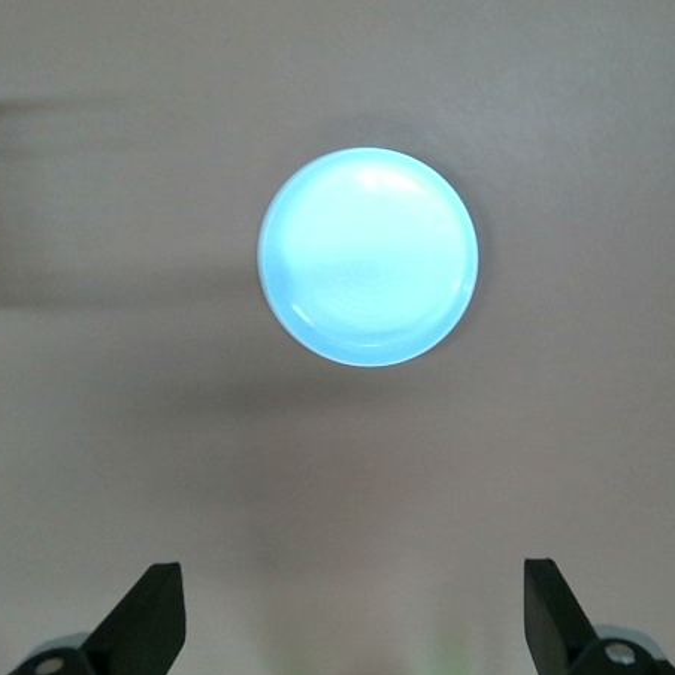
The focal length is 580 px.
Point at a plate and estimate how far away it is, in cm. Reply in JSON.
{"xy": [369, 254], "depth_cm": 50.4}
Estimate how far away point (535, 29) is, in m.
0.451
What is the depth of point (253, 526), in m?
0.586
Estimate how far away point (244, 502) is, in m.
0.578
